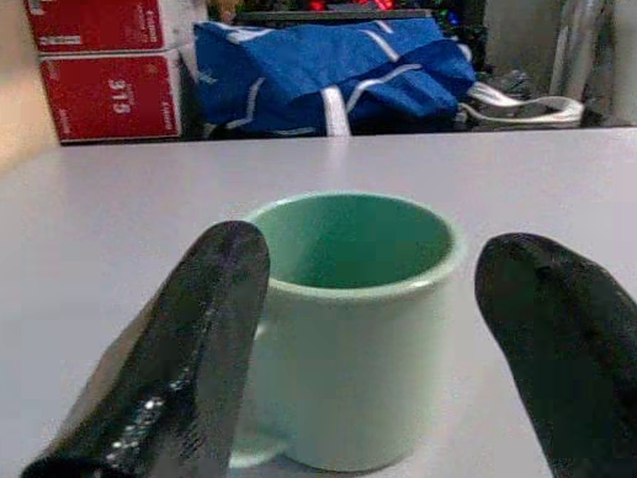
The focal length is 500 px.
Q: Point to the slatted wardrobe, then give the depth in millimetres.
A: I can't spot any slatted wardrobe.
